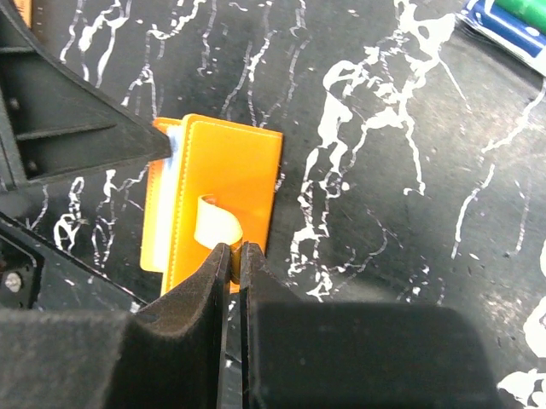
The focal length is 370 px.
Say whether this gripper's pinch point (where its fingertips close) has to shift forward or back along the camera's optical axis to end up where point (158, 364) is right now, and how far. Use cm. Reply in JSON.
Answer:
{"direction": "back", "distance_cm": 10.4}

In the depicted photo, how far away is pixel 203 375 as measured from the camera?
61 mm

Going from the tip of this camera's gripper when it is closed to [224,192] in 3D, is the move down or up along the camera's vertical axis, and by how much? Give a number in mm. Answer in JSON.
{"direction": "up", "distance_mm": 26}

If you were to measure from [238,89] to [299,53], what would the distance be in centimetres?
4.6

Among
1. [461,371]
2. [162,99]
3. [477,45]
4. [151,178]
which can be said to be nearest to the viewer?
[461,371]

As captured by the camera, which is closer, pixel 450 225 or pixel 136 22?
pixel 450 225

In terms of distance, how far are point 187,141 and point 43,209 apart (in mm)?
215

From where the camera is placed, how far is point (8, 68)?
6.48 inches

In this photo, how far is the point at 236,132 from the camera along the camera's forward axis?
0.21 m

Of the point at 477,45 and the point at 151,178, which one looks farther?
the point at 151,178

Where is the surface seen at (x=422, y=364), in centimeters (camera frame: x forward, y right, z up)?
(3.1, 1.2, -1.3)

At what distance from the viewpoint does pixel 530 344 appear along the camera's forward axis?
7.83 inches

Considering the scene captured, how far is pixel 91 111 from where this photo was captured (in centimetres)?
18.9

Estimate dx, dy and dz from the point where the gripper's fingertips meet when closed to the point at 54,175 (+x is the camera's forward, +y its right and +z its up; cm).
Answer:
(3.2, -9.5, 3.4)

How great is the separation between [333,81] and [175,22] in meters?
0.13

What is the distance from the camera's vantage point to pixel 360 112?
222 millimetres

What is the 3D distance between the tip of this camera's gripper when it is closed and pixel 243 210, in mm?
79

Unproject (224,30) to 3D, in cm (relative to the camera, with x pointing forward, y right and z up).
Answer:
(25.1, -3.3, 11.9)

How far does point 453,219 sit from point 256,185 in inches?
4.46

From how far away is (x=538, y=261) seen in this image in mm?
195

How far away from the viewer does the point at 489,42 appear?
195mm

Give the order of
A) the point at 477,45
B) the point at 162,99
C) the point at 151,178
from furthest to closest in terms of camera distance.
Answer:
the point at 162,99 > the point at 151,178 > the point at 477,45

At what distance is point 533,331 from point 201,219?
18.4 cm

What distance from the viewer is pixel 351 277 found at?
0.23 m

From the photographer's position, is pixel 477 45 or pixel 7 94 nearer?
pixel 7 94

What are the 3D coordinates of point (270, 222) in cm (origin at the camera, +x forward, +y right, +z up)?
(24.8, -0.2, -1.2)

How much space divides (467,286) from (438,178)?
0.06 m
